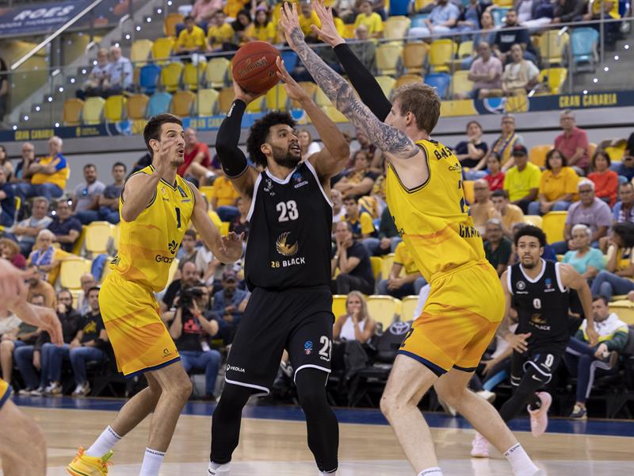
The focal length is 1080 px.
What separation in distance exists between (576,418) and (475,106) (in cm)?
617

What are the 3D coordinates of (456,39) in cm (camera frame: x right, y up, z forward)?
(208, 295, 1601)

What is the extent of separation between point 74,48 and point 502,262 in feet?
38.3

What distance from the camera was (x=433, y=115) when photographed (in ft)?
18.2

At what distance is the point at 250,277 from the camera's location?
6.10 meters

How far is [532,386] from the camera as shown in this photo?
8.73m

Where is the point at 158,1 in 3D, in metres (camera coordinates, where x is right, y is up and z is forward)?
(-3.24, 4.83, 22.05)

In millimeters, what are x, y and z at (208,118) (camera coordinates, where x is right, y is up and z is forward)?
(-1859, 2034, 18367)

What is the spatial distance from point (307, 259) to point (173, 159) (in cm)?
99

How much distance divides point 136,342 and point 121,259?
0.54m

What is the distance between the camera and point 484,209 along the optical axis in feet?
42.5

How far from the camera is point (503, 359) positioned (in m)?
11.5

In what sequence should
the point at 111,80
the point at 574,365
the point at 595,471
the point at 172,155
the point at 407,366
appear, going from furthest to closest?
1. the point at 111,80
2. the point at 574,365
3. the point at 595,471
4. the point at 172,155
5. the point at 407,366

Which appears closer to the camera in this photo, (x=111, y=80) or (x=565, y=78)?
(x=565, y=78)

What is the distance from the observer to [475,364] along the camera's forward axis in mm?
5668

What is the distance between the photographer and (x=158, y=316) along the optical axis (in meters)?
6.47

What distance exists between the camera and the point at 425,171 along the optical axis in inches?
209

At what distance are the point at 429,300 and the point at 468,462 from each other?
2.90 meters

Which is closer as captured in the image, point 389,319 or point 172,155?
point 172,155

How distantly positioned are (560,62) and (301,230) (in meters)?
10.1

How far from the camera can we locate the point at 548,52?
1512 cm

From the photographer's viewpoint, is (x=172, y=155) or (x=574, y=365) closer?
(x=172, y=155)

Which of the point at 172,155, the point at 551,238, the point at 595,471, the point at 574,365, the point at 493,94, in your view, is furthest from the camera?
the point at 493,94
